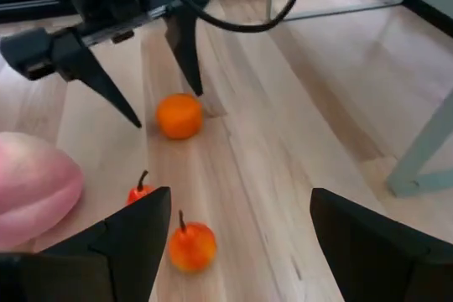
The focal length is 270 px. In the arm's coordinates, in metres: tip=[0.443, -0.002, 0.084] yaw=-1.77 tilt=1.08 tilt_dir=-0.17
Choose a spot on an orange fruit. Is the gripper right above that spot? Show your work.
Orange fruit: pixel (179, 112)
Spot straight below the gripper: (240, 275)
Error right in the image ≈ -0.048 m
Error up in the image ≈ 0.128 m
Image right, in the arm's axes = (cos(yaw), sin(yaw)) = (cos(-1.77), sin(-1.77)) = (-0.198, -0.980)
Image up, in the arm's axes = (-sin(yaw), cos(yaw)) = (0.980, -0.198)
Move = error right · image right + error up · image up = -0.048 · (-0.198, -0.980) + 0.128 · (0.980, -0.198) = (0.135, 0.022) m
Target = tip + move = (0.443, -0.002) + (0.135, 0.022) = (0.578, 0.020) m
Distance to move = √(0.135² + 0.022²) = 0.137 m
Lined up (within 0.02 m)? 0.137 ≥ 0.02, so no
